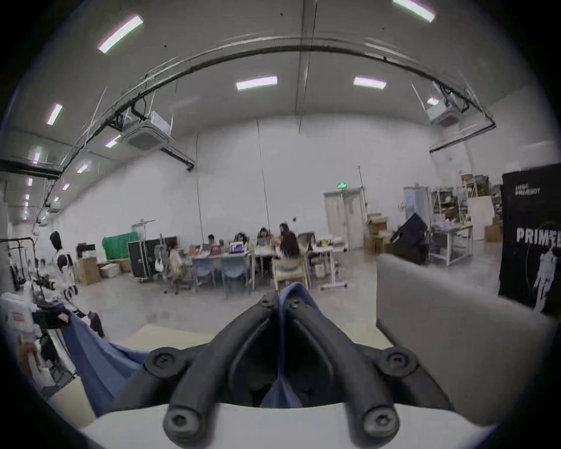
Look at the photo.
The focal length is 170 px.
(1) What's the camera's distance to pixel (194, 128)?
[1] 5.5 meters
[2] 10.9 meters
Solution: [1] 5.5 meters
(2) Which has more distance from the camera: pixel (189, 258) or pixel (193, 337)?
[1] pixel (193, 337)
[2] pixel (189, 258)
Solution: [2] pixel (189, 258)
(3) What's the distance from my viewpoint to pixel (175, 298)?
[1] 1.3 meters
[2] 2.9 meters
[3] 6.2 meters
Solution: [2] 2.9 meters
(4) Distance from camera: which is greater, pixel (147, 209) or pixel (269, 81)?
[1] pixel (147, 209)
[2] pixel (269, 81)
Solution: [1] pixel (147, 209)
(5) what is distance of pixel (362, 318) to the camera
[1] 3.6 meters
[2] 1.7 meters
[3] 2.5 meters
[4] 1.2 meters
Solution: [2] 1.7 meters
